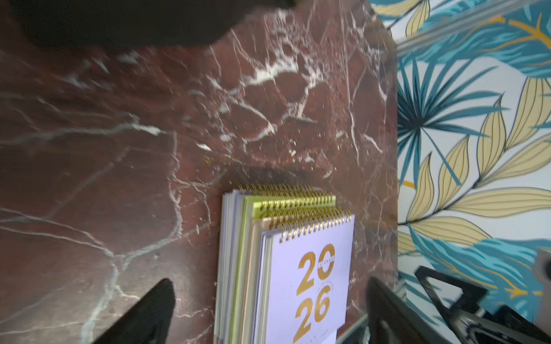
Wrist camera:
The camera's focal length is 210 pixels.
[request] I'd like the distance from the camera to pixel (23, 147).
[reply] 12.8 centimetres
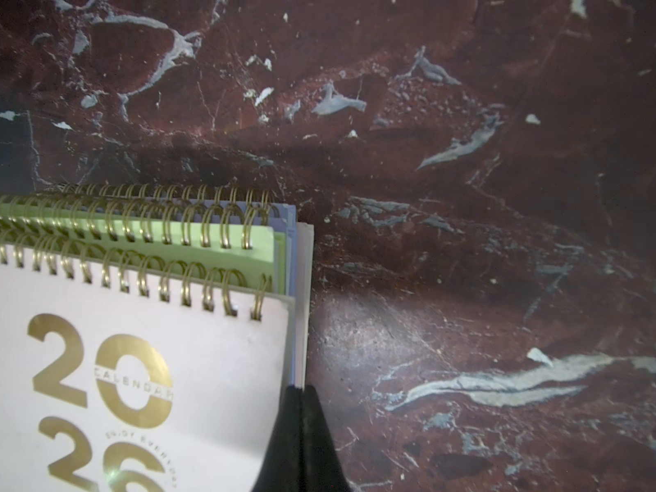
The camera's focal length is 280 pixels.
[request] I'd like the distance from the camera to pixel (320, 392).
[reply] 16.5 centimetres
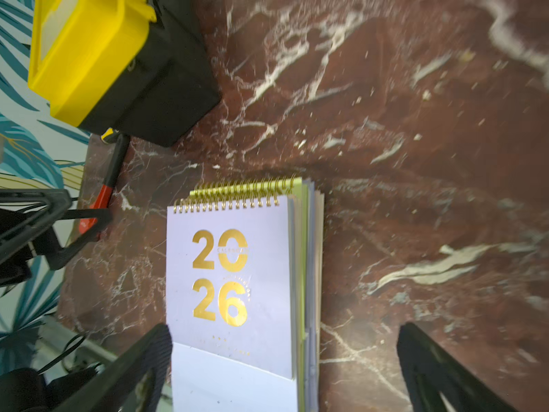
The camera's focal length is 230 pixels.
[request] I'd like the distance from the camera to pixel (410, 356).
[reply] 8.5 centimetres
